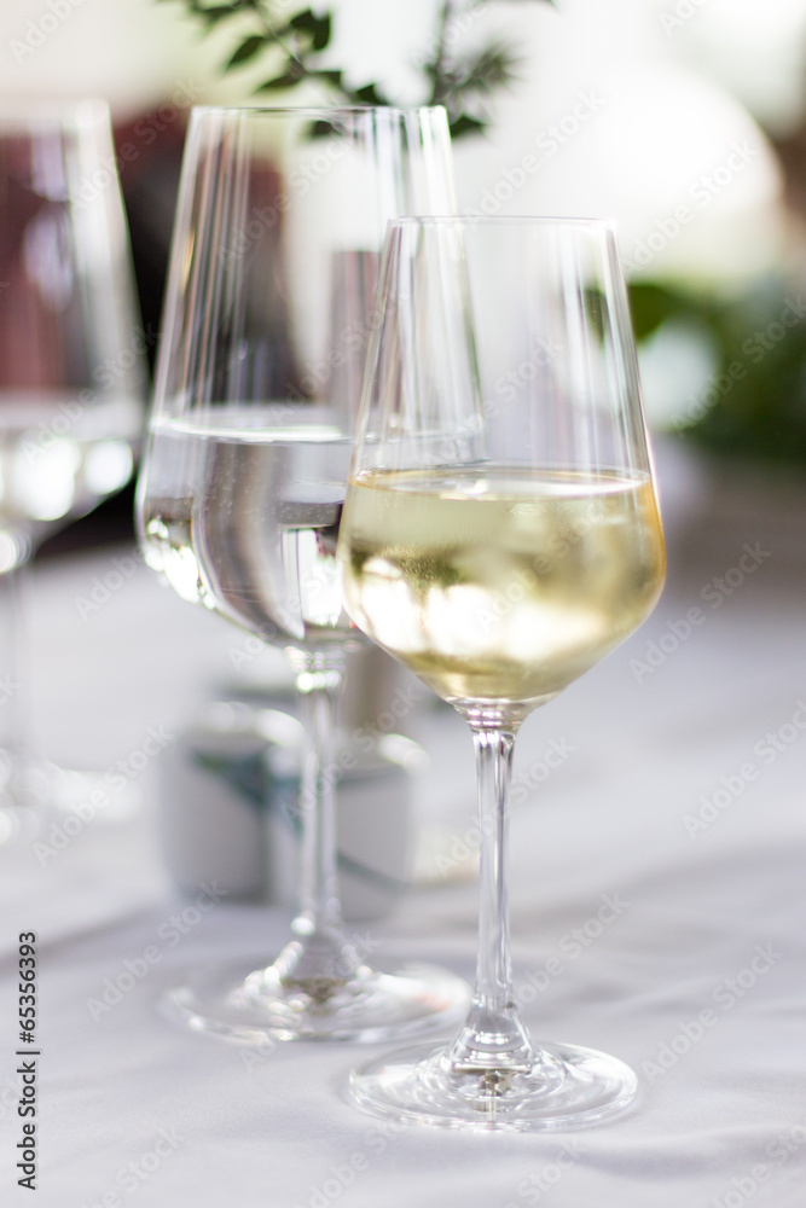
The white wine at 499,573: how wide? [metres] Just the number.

0.076

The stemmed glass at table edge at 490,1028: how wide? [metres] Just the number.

0.069

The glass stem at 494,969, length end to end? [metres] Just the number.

0.090

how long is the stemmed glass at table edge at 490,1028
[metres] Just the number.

0.220

